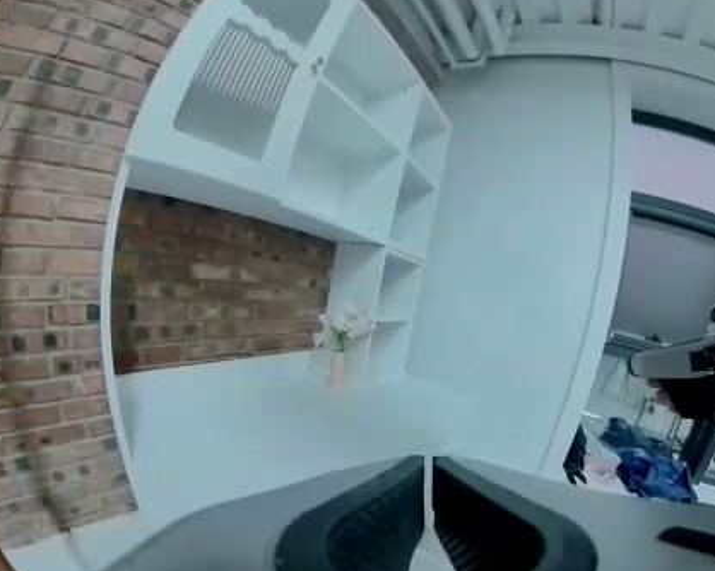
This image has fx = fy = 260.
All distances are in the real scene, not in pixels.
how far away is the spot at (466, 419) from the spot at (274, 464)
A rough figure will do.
around 64cm
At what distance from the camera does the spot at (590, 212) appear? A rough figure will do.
around 90cm
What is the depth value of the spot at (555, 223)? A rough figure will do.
around 101cm
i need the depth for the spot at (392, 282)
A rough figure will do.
around 115cm
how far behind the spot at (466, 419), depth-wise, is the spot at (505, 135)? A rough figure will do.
around 45cm
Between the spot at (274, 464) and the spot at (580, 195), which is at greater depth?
the spot at (580, 195)
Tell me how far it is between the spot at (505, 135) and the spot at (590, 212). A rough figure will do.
around 63cm
